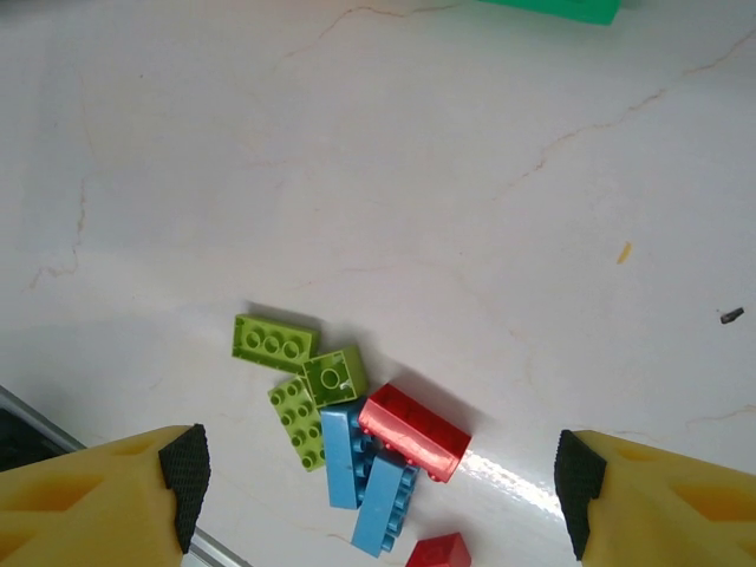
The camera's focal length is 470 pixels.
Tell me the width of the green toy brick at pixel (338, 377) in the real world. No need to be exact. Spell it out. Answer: Four centimetres
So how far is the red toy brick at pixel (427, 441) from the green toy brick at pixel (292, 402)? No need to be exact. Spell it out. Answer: Ten centimetres
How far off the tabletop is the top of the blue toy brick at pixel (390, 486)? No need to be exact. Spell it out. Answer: Three centimetres
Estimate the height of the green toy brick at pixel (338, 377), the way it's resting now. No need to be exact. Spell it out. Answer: Two centimetres
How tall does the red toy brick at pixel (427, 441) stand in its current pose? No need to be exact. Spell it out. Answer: Three centimetres
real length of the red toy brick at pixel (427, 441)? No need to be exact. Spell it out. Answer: Six centimetres
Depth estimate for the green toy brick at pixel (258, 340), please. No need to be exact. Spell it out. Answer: Thirty-three centimetres
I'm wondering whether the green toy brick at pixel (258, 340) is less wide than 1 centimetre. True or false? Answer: False
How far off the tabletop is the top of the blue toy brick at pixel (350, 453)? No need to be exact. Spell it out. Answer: Three centimetres
